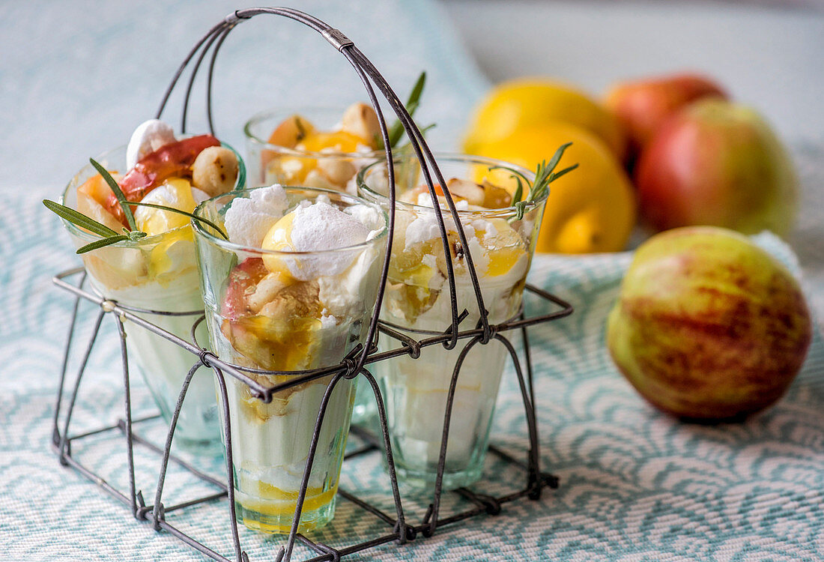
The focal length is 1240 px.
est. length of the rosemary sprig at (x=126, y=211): 5.7 centimetres
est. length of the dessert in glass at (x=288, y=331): 10.3 centimetres
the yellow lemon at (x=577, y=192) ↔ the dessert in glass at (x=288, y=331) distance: 26.6 centimetres
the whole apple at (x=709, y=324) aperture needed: 7.6 centimetres
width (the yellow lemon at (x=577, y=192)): 5.8 centimetres
